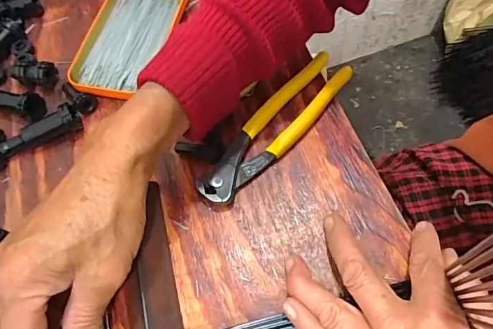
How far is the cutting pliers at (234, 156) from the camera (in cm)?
33.5
